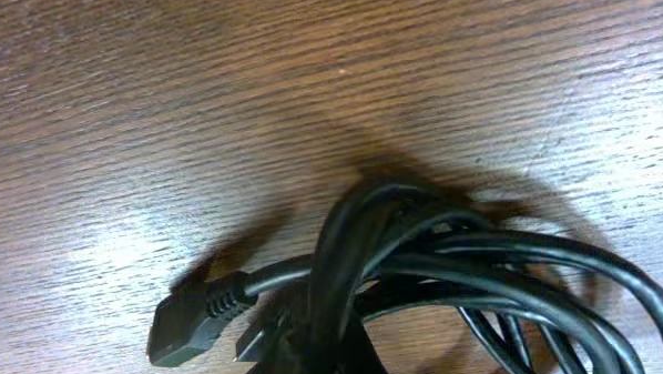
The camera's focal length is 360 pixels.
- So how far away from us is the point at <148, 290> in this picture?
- Around 12.3 cm.
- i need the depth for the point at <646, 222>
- I'd say 10.3 cm.
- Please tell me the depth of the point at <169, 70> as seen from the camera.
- Approximately 9.0 cm.
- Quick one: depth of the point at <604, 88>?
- 8.7 cm from the camera.
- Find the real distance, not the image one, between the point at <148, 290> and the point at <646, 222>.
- ~15.8 cm
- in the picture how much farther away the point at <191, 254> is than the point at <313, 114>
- Around 2.2 cm deeper.
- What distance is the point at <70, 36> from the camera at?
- It's roughly 8.7 cm from the lens.
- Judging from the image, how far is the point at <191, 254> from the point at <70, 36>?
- Looks like 6.8 cm.
